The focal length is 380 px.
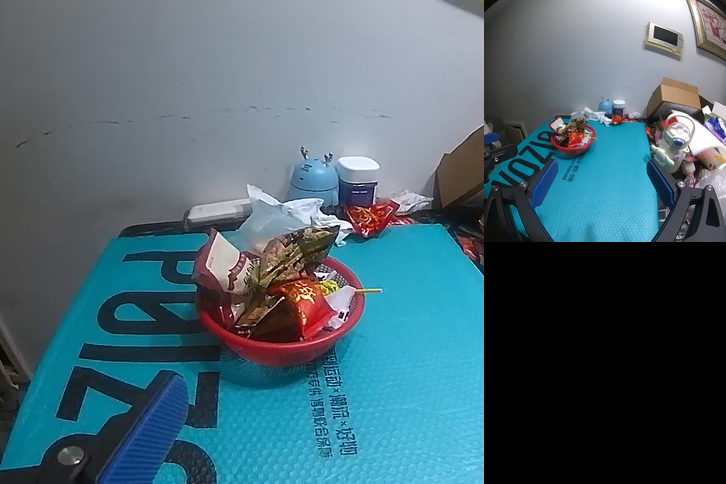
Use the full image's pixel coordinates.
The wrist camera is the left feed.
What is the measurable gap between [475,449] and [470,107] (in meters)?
0.62

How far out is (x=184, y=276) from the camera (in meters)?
0.54

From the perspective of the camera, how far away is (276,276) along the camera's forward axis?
36.6 cm

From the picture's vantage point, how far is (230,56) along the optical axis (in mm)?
587

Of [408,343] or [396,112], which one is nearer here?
[408,343]

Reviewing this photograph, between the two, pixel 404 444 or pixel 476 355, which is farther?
pixel 476 355

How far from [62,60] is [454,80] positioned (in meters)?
0.72

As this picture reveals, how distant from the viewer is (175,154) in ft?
2.19

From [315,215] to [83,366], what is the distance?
40.1cm

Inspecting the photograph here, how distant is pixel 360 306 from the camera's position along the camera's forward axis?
37.1cm

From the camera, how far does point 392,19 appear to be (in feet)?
1.78

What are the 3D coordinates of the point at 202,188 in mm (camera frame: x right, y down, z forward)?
(-76, -98, 698)

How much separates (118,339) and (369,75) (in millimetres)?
569

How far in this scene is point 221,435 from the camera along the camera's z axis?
31.4 centimetres

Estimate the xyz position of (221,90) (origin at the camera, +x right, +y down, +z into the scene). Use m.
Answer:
(-0.045, -0.256, 0.615)

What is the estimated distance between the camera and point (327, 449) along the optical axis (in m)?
0.29

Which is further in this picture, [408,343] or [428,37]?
[428,37]
